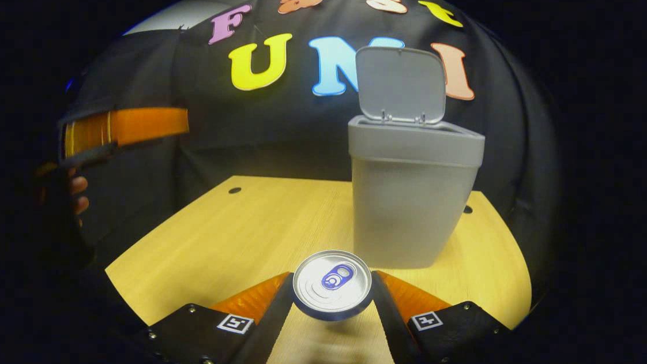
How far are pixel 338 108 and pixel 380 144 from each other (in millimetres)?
420

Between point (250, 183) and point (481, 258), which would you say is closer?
point (481, 258)

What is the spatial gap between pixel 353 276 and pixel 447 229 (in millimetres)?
209

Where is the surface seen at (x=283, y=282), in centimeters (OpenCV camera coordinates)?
(-3.2, 8.8, 12.0)

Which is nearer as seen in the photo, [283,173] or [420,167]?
[420,167]

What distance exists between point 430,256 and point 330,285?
254mm

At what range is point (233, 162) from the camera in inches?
28.88

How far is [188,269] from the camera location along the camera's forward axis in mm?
302

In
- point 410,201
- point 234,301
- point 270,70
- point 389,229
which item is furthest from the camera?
point 270,70

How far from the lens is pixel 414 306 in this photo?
0.077 metres

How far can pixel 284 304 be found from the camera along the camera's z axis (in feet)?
0.334

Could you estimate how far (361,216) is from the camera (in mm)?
275

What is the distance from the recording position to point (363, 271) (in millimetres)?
128

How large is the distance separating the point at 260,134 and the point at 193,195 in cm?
60.2

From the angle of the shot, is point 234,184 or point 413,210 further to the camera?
point 234,184

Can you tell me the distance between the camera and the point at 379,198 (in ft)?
0.795

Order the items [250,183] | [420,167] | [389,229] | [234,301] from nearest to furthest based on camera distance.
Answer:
1. [234,301]
2. [420,167]
3. [389,229]
4. [250,183]

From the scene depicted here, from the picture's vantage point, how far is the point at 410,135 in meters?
0.187

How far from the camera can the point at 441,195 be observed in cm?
21.2

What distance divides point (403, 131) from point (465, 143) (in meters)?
0.083

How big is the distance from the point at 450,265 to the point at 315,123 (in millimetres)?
601

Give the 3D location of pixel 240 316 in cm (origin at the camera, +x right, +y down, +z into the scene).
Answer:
(-4.9, 8.3, 6.8)

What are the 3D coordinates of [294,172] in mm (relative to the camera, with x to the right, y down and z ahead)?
(-108, -40, 692)
